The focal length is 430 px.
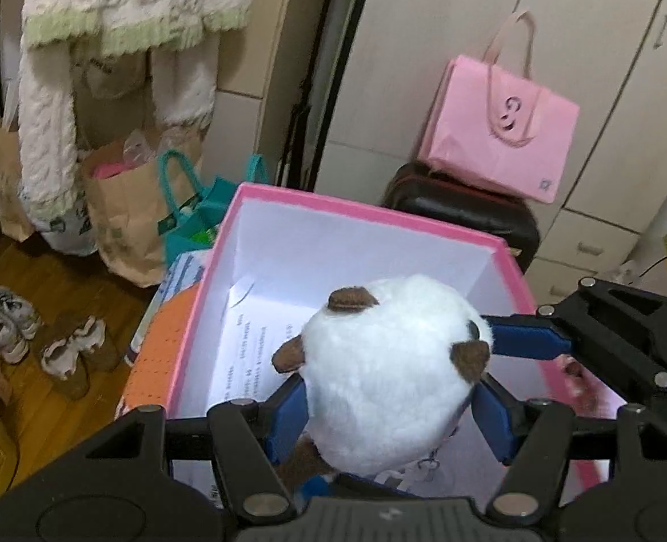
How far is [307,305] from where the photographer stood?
1.161 feet

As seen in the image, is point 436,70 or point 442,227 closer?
point 442,227

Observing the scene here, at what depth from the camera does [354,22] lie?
24.93 inches

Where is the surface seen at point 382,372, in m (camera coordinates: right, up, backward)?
(0.014, -0.030, -0.125)

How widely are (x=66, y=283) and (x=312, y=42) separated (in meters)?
0.989

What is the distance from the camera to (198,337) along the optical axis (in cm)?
20.7

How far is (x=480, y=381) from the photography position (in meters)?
0.125

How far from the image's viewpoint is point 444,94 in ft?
2.739

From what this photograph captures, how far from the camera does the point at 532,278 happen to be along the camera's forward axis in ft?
4.040

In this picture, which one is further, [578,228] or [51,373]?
[578,228]

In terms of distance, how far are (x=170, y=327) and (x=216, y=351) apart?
0.158ft

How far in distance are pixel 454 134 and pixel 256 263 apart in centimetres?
65.7

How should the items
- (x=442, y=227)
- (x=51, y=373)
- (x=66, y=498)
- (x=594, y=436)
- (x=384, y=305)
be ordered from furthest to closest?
(x=51, y=373) → (x=442, y=227) → (x=384, y=305) → (x=594, y=436) → (x=66, y=498)

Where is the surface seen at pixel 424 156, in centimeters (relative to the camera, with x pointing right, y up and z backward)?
(19.0, 24.5, -87.5)

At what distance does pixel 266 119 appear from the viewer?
1.105 metres

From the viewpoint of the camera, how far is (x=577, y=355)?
0.145 meters

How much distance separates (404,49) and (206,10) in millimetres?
443

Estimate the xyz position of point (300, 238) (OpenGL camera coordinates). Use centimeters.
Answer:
(-2.4, 2.4, -31.2)

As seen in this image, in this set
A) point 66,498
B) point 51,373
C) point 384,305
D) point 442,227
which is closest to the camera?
point 66,498

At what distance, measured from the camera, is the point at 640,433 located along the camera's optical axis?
71 millimetres

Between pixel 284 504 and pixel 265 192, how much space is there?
0.245m

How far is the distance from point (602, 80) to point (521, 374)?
3.094 ft

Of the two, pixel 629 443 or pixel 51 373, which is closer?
pixel 629 443
